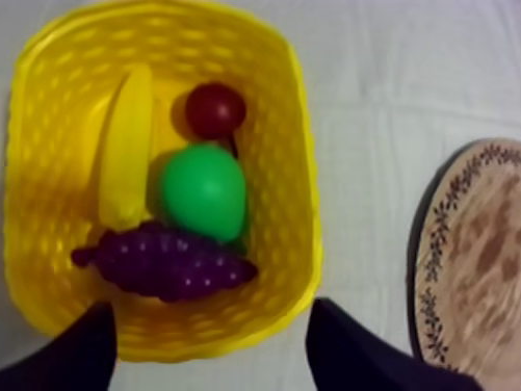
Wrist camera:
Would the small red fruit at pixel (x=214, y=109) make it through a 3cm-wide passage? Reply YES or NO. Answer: NO
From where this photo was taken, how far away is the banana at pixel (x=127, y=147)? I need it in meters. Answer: Its depth is about 0.304m.
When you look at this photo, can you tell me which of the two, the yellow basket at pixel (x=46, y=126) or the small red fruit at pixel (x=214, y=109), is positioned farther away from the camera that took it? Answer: I think the small red fruit.
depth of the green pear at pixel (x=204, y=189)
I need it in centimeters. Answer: It's about 27.8cm away.
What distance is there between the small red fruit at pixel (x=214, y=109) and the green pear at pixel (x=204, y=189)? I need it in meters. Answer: Roughly 0.069m.
